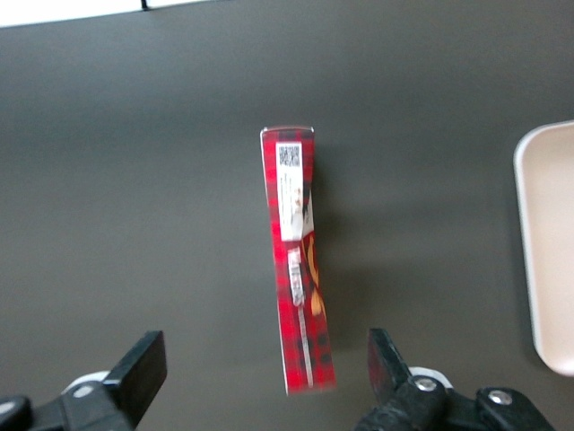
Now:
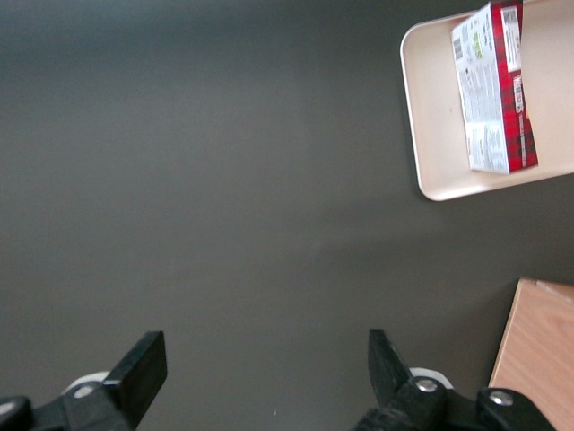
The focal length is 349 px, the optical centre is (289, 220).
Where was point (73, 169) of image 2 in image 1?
[40, 297]
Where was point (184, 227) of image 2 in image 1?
[191, 384]
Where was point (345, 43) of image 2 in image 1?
[434, 142]
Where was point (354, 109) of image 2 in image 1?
[443, 231]
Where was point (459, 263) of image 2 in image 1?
out of view
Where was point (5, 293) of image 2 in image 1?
out of view
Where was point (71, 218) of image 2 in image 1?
[29, 365]
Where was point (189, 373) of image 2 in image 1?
out of view
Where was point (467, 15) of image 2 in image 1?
out of view
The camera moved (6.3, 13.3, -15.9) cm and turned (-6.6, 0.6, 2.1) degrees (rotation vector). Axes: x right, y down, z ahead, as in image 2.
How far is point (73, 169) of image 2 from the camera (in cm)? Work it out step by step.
Same point in image 1: (40, 297)
Lens distortion: small
With the camera's turn undone = (40, 297) rotated by (6.6, -0.6, -2.1) degrees = (42, 265)
Disparity in y = 265 - 169 = 96 px
Pixels from centre = 265 - 220 = 45 px
Depth = (focal length * move down - pixels from centre * move ahead) / disparity = (349 * 13.3 - 45 * (-15.9)) / 96 = (4641.7 - (-715.5)) / 96 = 5357.2 / 96 = 55.8 cm
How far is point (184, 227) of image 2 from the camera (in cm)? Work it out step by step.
Same point in image 1: (191, 384)
Lens distortion: small
With the camera's turn undone = (191, 384) rotated by (6.6, -0.6, -2.1) degrees = (197, 341)
Disparity in y = 341 - 227 = 114 px
Pixels from centre = 341 - 220 = 121 px
Depth = (focal length * move down - pixels from centre * move ahead) / disparity = (349 * 13.3 - 121 * (-15.9)) / 114 = (4641.7 - (-1923.9)) / 114 = 6565.6 / 114 = 57.6 cm
